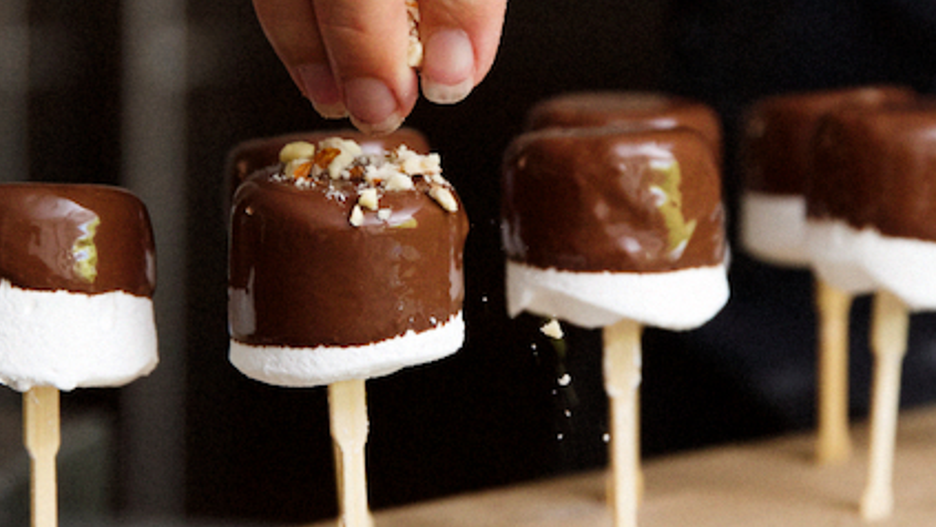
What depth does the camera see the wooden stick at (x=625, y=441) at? 36.0 centimetres.
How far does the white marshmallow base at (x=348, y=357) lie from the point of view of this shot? 31.7 centimetres.
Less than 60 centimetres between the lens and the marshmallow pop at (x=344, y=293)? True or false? True.
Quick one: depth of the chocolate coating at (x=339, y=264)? 31.4 centimetres.
